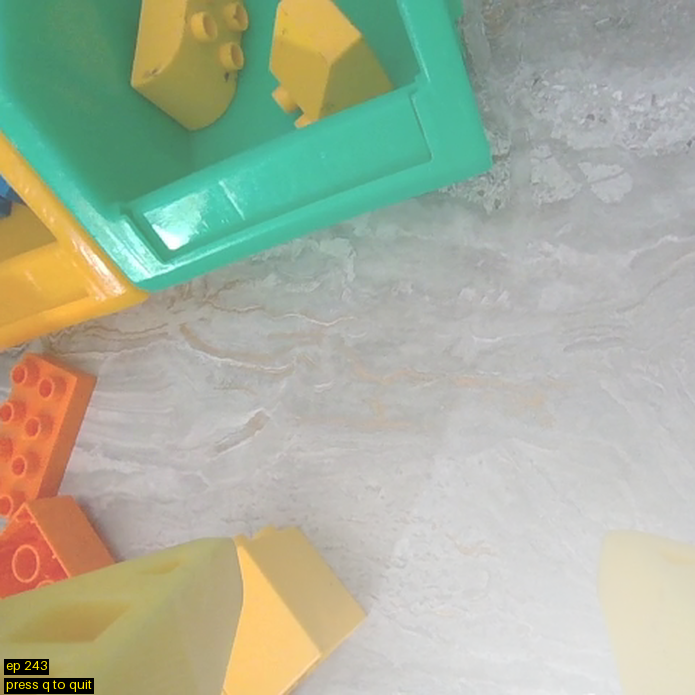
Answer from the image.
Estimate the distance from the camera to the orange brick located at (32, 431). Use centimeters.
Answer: 21.9 centimetres
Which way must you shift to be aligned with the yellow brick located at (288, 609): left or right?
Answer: Left
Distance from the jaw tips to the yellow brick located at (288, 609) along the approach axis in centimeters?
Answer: 4.1 centimetres
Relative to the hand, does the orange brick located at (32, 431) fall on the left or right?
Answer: Left
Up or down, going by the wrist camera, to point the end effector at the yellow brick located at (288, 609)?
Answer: Down
